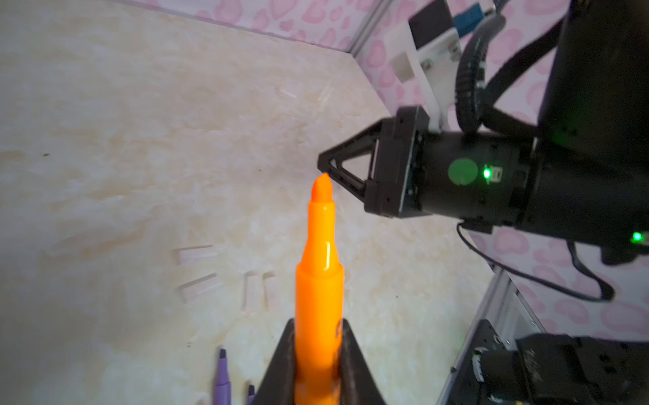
what is distance of the surface at (235, 113) to the camera
In inches, please. Answer in a sentence. It's about 14.5 inches away.
Need to know the nearer one: the surface at (411, 316) or the surface at (324, 371). Tell me briefly. Closer: the surface at (324, 371)
For the surface at (439, 335) and the surface at (254, 198), how much farther from the camera is the first, in inches? Answer in a sentence. It's 2.5 inches deeper.
Taking depth into account, what's the distance between the surface at (579, 41) and the surface at (254, 198), in inches? Answer in a sentence. They're about 11.9 inches apart.
So how far away from us is the surface at (499, 186) in this picture, in inches? Tell me briefly. About 5.0 inches from the camera.
Work out how far the surface at (579, 41) is from the camera's viewpoint. In inches, please. Tell me briefly. Approximately 3.2 inches.
